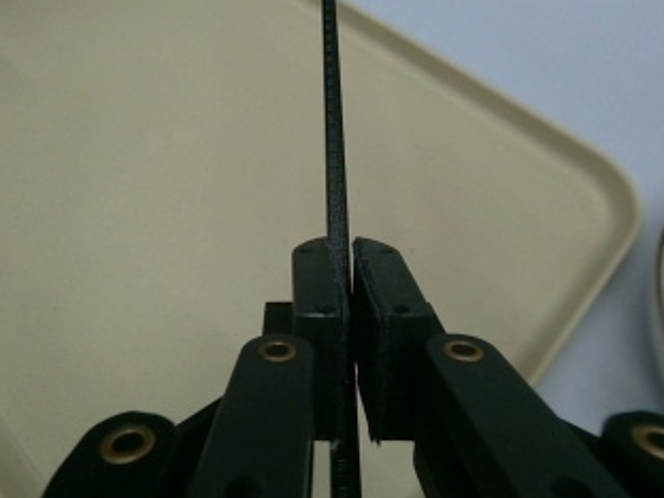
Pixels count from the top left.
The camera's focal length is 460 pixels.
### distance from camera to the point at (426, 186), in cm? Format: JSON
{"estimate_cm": 21.7}

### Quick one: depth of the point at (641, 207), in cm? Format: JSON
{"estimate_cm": 20.6}

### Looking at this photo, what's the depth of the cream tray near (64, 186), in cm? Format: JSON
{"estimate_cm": 20.2}

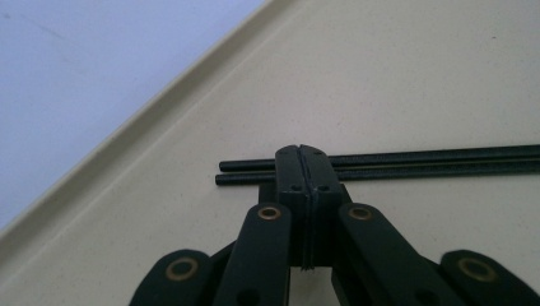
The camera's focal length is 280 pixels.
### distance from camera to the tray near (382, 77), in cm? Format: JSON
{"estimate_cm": 13.2}

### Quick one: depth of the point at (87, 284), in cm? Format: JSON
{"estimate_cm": 10.2}

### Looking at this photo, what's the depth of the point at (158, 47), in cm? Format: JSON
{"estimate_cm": 14.8}

